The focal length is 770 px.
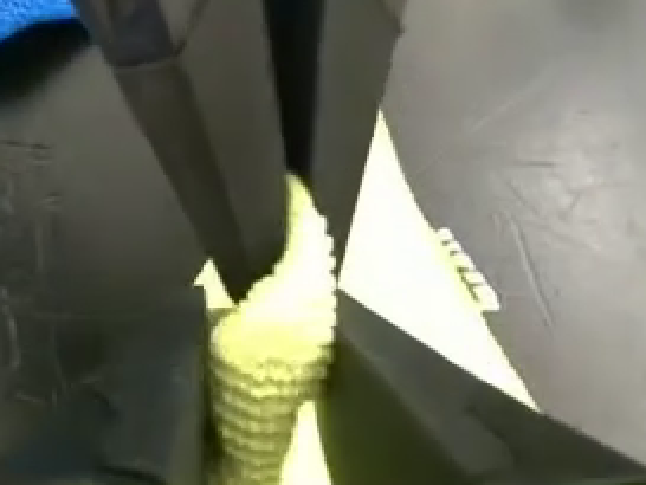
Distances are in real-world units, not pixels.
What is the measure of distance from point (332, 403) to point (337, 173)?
2.8cm

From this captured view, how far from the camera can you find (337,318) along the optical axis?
0.312 ft

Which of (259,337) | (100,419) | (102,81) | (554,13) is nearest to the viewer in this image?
(100,419)

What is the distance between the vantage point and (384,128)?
0.22m

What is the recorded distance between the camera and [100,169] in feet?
0.58

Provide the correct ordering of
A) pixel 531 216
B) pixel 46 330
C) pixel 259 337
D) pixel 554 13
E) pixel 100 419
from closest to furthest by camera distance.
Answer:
pixel 100 419 < pixel 259 337 < pixel 46 330 < pixel 531 216 < pixel 554 13

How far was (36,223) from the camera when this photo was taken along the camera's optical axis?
0.539ft

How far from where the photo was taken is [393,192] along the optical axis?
203mm

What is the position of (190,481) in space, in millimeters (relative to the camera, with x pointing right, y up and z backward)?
(-13, -23, -73)

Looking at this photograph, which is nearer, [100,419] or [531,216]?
[100,419]

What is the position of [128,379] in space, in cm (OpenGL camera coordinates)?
(-1.9, -1.4, -7.5)

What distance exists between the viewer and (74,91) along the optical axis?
185 mm

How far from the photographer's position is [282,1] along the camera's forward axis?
0.09 m

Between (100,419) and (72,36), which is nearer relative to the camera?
(100,419)

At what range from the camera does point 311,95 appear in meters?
0.09

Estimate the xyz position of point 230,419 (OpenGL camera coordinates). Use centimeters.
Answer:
(-1.1, -2.1, -9.2)

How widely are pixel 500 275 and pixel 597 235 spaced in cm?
3.8

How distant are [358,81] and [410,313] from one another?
0.313ft

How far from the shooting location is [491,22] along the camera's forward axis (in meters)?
0.26

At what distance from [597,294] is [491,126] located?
0.182 feet

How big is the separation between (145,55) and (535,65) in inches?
7.72

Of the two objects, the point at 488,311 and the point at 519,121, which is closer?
the point at 488,311

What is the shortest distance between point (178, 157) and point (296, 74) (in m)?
0.02
